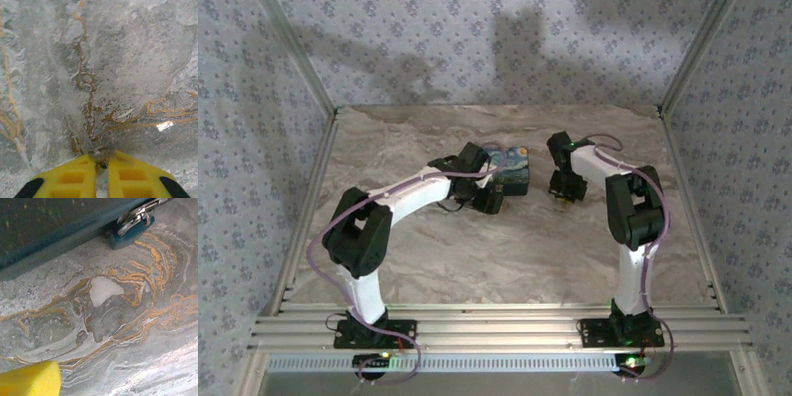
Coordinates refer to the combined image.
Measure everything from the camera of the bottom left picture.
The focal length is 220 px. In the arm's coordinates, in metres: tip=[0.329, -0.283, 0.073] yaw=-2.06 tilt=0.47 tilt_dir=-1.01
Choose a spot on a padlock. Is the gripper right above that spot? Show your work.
Padlock: at (130, 233)
Where the gripper would land: (109, 338)
Offset right in the picture ~ 0.006 m
Offset up in the picture ~ 0.063 m
Picture right, in the arm's axes = (cos(yaw), sin(yaw)) = (cos(-2.06), sin(-2.06)) = (-0.470, -0.883)
Picture up, in the arm's axes = (-sin(yaw), cos(yaw)) = (0.883, -0.470)
Move = offset right * picture right + offset up * picture up = 0.006 * (-0.470, -0.883) + 0.063 * (0.883, -0.470) = (0.053, -0.035) m
Target = tip + move = (0.329, -0.283) + (0.053, -0.035) = (0.382, -0.318) m
Length of the move = sqrt(0.053**2 + (-0.035)**2) = 0.064 m
Lined up (within 0.02 m)? 0.064 >= 0.02, so no
